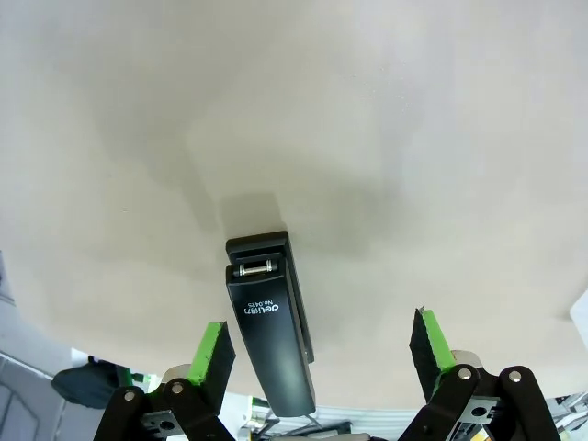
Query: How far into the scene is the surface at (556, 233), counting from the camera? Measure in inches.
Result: Depth: 7.4 inches.
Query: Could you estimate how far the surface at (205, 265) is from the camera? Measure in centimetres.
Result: Roughly 18.5 centimetres.
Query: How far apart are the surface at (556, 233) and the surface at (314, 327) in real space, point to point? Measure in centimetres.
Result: Somewhere around 18.9 centimetres.
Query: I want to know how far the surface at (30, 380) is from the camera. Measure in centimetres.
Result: The surface at (30, 380) sits about 193.2 centimetres away.
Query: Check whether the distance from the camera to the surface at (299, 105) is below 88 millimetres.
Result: Nope.
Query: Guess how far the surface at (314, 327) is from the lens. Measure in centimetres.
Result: Approximately 22.3 centimetres.
